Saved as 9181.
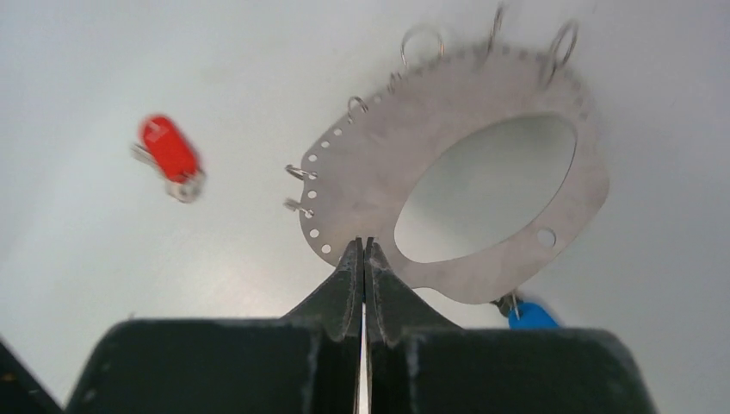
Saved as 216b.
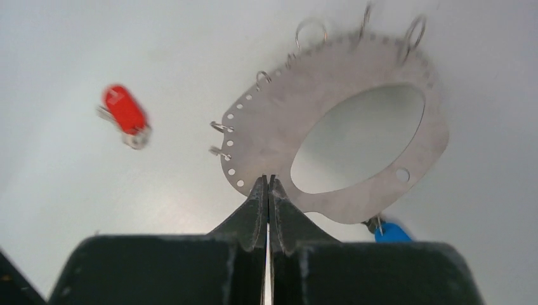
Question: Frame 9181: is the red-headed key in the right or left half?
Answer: left

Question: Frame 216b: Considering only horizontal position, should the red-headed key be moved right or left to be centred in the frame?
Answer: right

